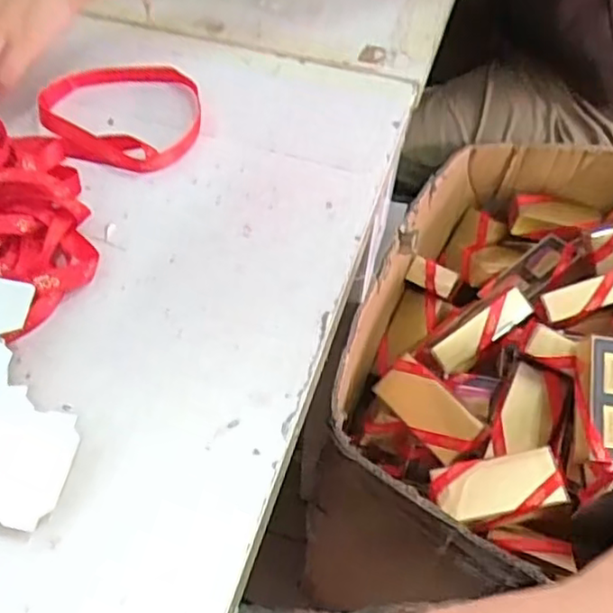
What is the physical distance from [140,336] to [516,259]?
62.1 centimetres

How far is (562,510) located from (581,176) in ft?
1.476

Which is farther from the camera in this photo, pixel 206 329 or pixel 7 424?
pixel 206 329

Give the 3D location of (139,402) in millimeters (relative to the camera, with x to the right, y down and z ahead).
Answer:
(-82, 47, 319)

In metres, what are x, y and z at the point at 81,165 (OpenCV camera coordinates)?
(-0.147, -0.092, 0.428)

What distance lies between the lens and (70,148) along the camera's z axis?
0.432m

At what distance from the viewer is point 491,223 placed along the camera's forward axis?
87.6cm

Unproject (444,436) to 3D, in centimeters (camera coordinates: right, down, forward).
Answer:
(14.0, 13.1, 66.0)

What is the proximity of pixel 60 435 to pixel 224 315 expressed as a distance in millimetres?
104

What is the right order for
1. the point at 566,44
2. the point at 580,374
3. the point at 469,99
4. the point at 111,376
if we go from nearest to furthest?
the point at 111,376 < the point at 580,374 < the point at 566,44 < the point at 469,99

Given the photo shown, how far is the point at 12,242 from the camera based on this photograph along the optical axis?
1.170 feet

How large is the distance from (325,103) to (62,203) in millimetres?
207

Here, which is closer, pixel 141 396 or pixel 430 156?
pixel 141 396

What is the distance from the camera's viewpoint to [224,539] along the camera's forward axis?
285mm

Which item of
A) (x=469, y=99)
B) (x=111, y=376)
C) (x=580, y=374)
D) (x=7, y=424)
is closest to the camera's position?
(x=7, y=424)

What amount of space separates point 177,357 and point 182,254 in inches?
2.94

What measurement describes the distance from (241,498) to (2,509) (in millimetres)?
101

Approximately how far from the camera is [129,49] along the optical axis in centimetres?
53.8

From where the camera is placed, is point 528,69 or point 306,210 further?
point 528,69

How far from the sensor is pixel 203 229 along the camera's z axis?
15.66 inches

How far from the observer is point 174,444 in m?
0.306

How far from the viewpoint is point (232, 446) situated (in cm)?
31.1

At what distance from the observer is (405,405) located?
0.691 metres
